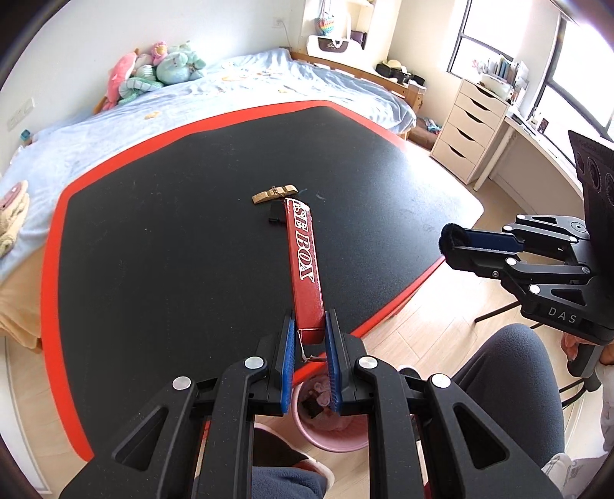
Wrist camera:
Find the long flat red box. Give the pixel, then the depth in centimetres. [304, 261], 12.4 centimeters
Find the black table. Give the pixel, then the depth in centimetres. [173, 250], 23.3 centimeters
